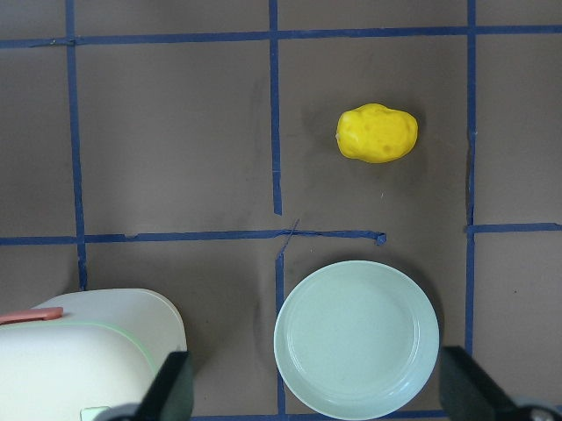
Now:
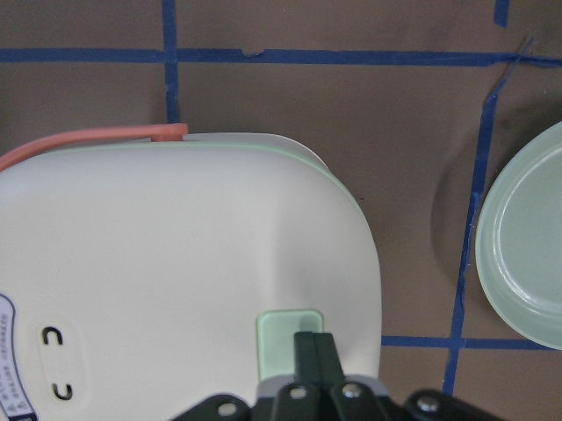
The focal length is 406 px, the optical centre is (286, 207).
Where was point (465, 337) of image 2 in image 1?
[288, 413]
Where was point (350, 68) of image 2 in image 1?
[191, 242]
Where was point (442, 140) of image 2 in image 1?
[253, 282]
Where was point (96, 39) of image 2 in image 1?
[34, 231]
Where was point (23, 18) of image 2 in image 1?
out of view
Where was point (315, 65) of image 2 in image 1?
[170, 241]
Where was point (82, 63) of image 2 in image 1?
[25, 246]
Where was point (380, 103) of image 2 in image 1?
[212, 262]
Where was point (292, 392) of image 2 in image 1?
on the gripper
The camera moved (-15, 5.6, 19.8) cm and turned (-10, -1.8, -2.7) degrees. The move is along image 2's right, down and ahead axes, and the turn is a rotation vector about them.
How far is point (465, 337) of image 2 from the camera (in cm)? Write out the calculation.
Match in image 1: (288, 413)
Lens distortion: small
Corrected for the turn = (288, 413) rotated by (10, 1.8, 2.7) degrees = (293, 331)
Parallax in x = 293 − 465 = -172 px
Pixels from centre = 293 − 286 = 7 px
Depth = (focal length × move right − pixels from centre × move ahead) / parallax = (406 × (-15) − 7 × 19.8) / (-172) = (-6090 − 138.6) / (-172) = -6228.6 / (-172) = 36.2 cm
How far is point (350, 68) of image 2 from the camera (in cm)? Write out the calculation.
Match in image 1: (191, 242)
Lens distortion: small
Corrected for the turn = (191, 242) rotated by (10, 1.8, 2.7) degrees = (204, 167)
Parallax in x = 204 − 350 = -146 px
Pixels from centre = 204 − 286 = -82 px
Depth = (focal length × move right − pixels from centre × move ahead) / parallax = (406 × (-15) − (-82) × 19.8) / (-146) = (-6090 − (-1623.6)) / (-146) = -4466.4 / (-146) = 30.6 cm
